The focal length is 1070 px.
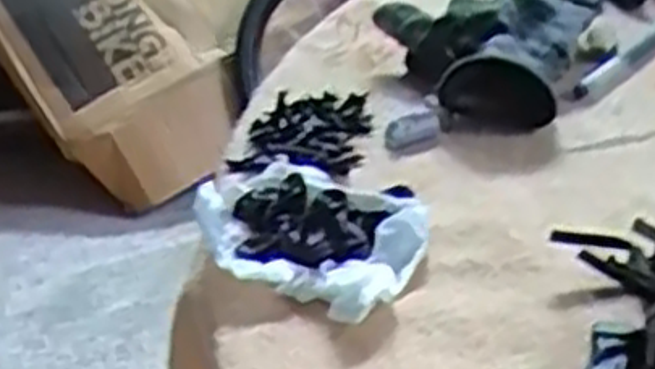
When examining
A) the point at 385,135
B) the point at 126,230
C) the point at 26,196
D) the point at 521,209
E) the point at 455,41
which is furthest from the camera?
the point at 26,196

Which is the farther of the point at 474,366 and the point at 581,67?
the point at 581,67

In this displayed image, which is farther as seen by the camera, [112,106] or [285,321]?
[112,106]

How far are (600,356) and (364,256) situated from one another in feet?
0.38

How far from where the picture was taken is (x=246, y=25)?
2320mm

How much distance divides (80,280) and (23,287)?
10.7cm

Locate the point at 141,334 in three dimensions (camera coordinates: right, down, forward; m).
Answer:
(-0.335, 0.269, 1.908)

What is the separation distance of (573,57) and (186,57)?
171.3 cm

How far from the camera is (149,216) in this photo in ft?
7.20

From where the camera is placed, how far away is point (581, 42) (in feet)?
2.19

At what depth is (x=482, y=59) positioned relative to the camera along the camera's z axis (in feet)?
1.98

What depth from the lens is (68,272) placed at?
209.7 cm

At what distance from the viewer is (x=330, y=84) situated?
64.5cm

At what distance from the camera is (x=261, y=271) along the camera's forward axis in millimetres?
474

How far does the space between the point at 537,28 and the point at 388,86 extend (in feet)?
0.31

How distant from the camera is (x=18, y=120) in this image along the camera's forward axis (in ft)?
8.18

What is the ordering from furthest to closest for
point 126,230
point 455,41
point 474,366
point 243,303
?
point 126,230
point 455,41
point 243,303
point 474,366

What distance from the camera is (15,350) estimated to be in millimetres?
1864

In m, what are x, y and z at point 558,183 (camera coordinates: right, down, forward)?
(0.118, 0.000, 0.549)

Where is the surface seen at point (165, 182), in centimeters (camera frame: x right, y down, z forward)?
(-38.1, -0.6, 251.4)

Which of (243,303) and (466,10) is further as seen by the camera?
(466,10)

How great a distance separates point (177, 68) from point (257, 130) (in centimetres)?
170.2

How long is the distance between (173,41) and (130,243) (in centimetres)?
43.3
